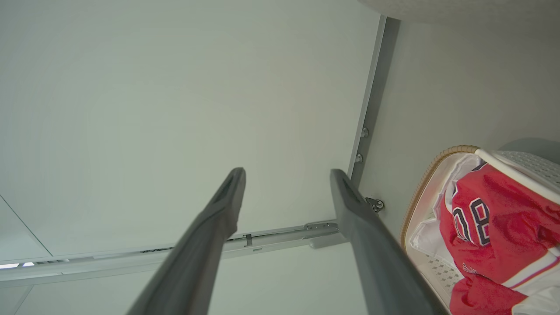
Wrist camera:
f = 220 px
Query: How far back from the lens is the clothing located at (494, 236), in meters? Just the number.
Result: 0.239
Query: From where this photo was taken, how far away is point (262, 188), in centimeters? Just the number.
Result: 79.7
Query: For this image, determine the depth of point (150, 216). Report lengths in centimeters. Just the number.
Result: 75.0
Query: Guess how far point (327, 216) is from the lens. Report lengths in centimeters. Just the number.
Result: 93.6
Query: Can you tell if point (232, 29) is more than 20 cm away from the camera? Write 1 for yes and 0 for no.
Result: 1
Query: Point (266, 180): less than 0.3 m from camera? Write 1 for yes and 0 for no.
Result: 0
